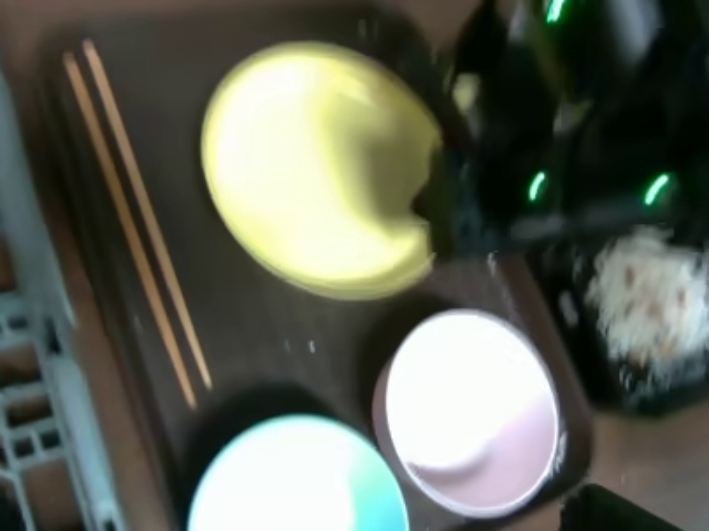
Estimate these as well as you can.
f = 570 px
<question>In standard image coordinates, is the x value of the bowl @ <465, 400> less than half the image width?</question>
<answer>no</answer>
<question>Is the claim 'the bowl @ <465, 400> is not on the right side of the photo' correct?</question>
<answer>no</answer>
